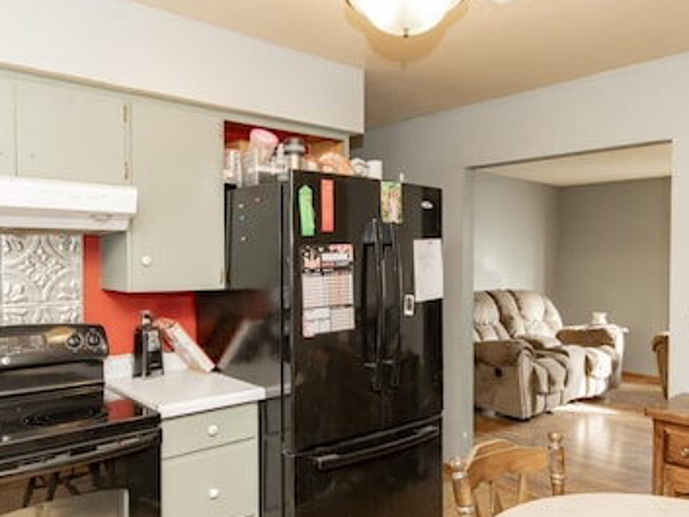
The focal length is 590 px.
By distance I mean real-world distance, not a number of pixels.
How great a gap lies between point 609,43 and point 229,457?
251cm

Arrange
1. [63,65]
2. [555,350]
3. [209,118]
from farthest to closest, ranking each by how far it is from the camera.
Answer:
[555,350]
[209,118]
[63,65]

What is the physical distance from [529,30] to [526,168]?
12.9ft

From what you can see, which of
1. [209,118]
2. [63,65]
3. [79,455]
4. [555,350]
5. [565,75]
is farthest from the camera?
[555,350]

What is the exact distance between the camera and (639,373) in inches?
291

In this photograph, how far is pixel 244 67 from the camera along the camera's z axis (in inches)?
107

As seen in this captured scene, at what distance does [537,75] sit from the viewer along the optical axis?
10.6 feet

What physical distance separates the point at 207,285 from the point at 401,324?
878mm

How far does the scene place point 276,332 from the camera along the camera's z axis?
2.37 metres

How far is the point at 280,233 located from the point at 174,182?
1.79ft

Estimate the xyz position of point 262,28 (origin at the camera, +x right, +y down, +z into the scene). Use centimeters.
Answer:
(-37, -102, 265)

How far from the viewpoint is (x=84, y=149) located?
2280 mm

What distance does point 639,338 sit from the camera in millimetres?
7365

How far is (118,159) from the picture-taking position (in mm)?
2363

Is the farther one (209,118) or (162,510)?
(209,118)

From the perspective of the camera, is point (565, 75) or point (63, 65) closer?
point (63, 65)

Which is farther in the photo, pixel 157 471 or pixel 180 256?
pixel 180 256

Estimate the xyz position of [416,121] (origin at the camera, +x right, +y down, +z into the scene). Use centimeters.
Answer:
(51, -96, 421)

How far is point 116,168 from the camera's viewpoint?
236cm

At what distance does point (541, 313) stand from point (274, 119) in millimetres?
4687

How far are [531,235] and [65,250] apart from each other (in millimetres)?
6144

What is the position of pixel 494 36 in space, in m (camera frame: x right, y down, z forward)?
(0.67, -1.00, 2.68)

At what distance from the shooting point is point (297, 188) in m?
2.31
